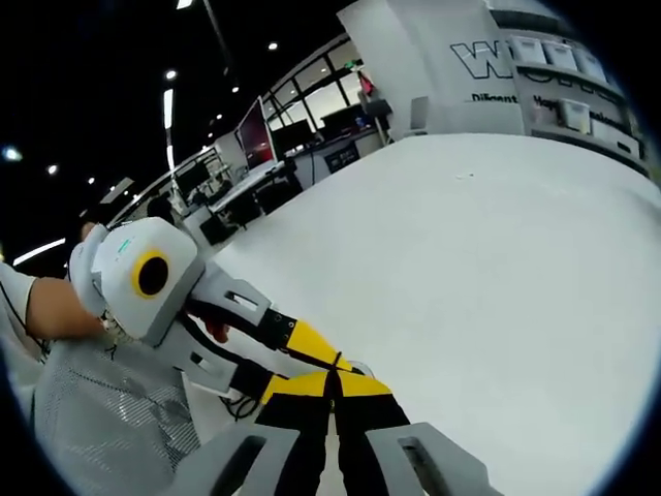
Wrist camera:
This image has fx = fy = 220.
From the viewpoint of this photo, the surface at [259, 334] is 13.4cm away.
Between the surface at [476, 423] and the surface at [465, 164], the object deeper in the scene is the surface at [465, 164].
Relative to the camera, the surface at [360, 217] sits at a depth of 36.5cm.
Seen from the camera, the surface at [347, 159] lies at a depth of 201.8cm.
